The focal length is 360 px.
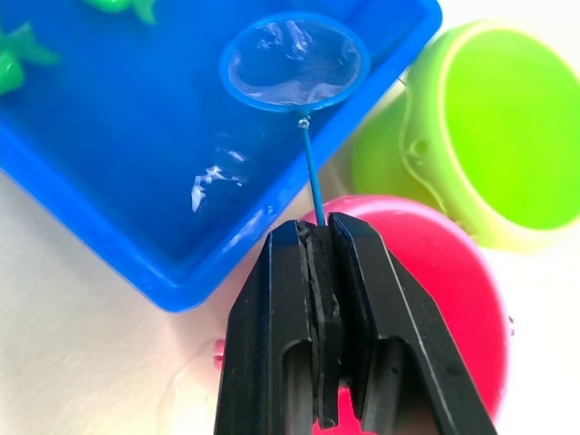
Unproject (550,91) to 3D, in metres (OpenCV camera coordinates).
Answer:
(0.149, -0.070, 0.199)

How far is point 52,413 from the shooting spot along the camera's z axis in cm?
16.9

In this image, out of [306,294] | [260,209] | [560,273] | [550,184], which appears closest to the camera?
[306,294]

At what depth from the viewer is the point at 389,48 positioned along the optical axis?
0.186m

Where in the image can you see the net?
(294, 64)

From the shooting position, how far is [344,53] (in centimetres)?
17.2

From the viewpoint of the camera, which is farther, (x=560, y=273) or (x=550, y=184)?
(x=560, y=273)

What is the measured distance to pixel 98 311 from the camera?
0.594 feet

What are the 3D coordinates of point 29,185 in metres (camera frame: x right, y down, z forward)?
(-0.087, -0.010, 0.117)

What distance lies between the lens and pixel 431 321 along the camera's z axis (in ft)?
0.195

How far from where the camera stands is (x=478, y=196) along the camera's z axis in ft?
0.516

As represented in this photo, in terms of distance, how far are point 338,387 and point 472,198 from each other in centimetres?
12.3

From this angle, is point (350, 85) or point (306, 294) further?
point (350, 85)

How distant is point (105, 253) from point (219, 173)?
0.082 metres

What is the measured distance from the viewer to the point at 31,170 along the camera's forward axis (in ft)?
0.382

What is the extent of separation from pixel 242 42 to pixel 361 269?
16.4 centimetres

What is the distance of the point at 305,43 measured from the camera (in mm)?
182

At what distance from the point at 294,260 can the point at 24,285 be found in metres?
0.172

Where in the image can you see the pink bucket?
(454, 299)
